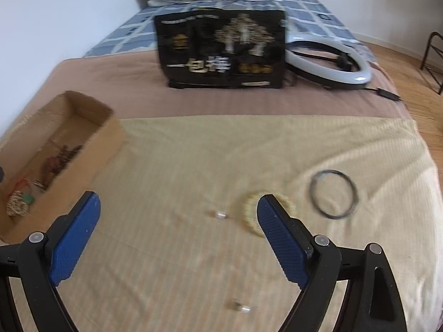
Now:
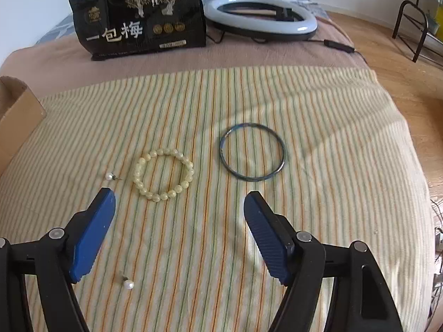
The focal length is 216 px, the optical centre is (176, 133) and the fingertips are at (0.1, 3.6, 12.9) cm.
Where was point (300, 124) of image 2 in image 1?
[366, 171]
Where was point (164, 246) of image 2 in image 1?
[273, 274]
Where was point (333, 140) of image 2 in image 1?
[388, 185]
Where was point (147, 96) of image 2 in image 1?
[243, 137]
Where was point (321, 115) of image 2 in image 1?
[380, 163]
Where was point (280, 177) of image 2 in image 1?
[354, 215]
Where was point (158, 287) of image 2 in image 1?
[267, 309]
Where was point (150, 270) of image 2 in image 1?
[260, 295]
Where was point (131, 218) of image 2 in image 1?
[244, 253]
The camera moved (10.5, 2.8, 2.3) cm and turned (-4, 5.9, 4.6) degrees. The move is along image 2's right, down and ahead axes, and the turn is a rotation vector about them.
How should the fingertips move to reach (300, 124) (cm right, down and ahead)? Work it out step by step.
In image 1: (366, 171)
Lens distortion: too large to triangulate
Estimated depth ≈ 22.1 cm
Right of the camera ≈ 14.4 cm
Down from the camera ≈ -1.0 cm
Offset = (right, down, depth) - fingertips = (14.4, -1.0, 22.1) - (0.1, 3.6, 12.9) = (14.3, -4.6, 9.2) cm
Would closing now pinch that exact spot? no
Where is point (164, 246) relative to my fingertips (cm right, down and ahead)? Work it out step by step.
In image 1: (273, 274)
Lens distortion: too large to triangulate
Estimated depth ≈ 17.2 cm
Right of the camera ≈ -1.1 cm
Down from the camera ≈ 10.0 cm
Offset = (right, down, depth) - fingertips = (-1.1, 10.0, 17.2) - (0.1, 3.6, 12.9) = (-1.2, 6.4, 4.3) cm
Would closing now pinch that exact spot? no
